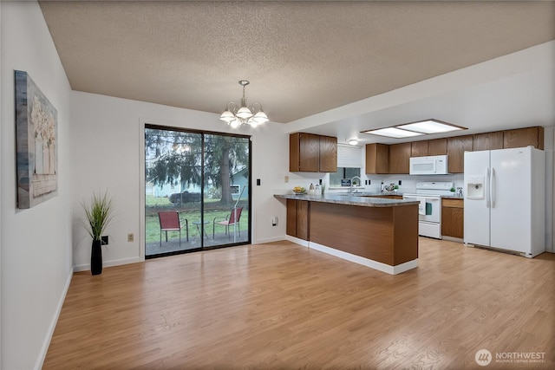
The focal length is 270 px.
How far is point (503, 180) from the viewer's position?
4.36 meters

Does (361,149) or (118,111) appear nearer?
(118,111)

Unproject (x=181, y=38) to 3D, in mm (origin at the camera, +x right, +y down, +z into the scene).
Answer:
(-761, -1163, 2143)

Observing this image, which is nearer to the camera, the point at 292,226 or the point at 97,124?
the point at 97,124

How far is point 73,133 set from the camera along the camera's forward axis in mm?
3432

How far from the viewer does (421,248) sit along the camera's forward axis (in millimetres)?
4742

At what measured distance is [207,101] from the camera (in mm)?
3854

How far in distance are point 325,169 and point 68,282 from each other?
443 centimetres

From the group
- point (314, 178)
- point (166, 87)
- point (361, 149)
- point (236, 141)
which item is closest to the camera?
point (166, 87)

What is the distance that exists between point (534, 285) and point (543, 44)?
253 cm

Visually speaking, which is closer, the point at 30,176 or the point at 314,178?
the point at 30,176

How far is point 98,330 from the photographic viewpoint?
2.13 m

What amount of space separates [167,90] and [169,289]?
2.39 meters

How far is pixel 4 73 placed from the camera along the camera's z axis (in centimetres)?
124

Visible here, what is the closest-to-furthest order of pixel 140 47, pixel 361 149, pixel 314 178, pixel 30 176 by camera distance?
pixel 30 176
pixel 140 47
pixel 314 178
pixel 361 149

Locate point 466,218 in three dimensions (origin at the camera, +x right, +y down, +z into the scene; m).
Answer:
(3.38, 0.61, 4.84)

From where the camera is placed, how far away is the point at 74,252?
3459 mm

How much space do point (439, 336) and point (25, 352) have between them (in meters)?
2.66

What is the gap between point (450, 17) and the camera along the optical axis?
1.86m

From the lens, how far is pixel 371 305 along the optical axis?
2574 mm

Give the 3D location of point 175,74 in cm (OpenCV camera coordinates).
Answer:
(-108, -118, 287)

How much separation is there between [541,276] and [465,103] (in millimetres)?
2323

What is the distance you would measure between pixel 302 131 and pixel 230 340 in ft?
12.7
